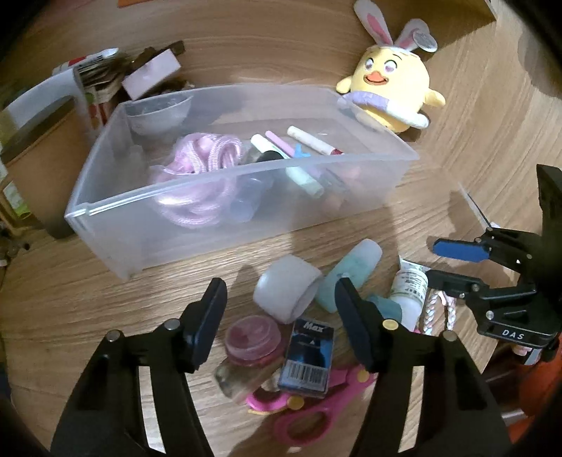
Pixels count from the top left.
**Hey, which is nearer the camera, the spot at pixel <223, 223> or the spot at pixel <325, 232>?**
In this photo, of the spot at pixel <223, 223> and the spot at pixel <325, 232>, the one closer to the camera is the spot at pixel <223, 223>.

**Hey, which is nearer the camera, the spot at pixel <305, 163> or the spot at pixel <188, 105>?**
In this photo, of the spot at pixel <305, 163> and the spot at pixel <188, 105>, the one closer to the camera is the spot at pixel <305, 163>.

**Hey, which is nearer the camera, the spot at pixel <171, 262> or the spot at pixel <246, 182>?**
In this photo, of the spot at pixel <171, 262> and the spot at pixel <246, 182>, the one closer to the camera is the spot at pixel <246, 182>.

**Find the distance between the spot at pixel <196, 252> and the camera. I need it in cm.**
The distance between the camera and the spot at pixel <196, 252> comes out to 15.1 centimetres.

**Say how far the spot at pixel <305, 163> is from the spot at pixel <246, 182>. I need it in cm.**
Straight-line distance, the spot at pixel <305, 163> to the spot at pixel <246, 182>: 3.5 centimetres.

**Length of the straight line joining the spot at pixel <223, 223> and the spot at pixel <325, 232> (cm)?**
The 3D distance between the spot at pixel <223, 223> and the spot at pixel <325, 232> comes to 9.2 centimetres.

